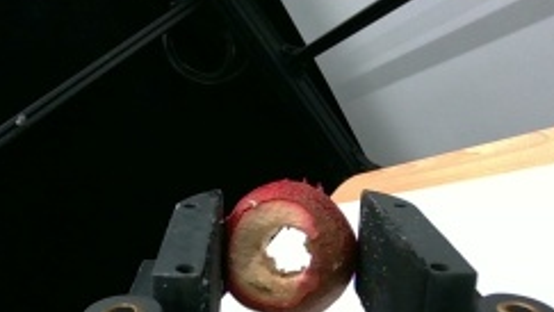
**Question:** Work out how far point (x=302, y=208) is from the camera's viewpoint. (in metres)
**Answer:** 0.087 m

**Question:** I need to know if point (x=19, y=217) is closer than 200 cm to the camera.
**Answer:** yes

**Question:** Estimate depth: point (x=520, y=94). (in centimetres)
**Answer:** 160.1 cm

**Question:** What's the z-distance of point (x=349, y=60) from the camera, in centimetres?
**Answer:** 192.8 cm

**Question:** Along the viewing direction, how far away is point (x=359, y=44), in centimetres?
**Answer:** 187.4 cm

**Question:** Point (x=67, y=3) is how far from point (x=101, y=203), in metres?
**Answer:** 0.582 m

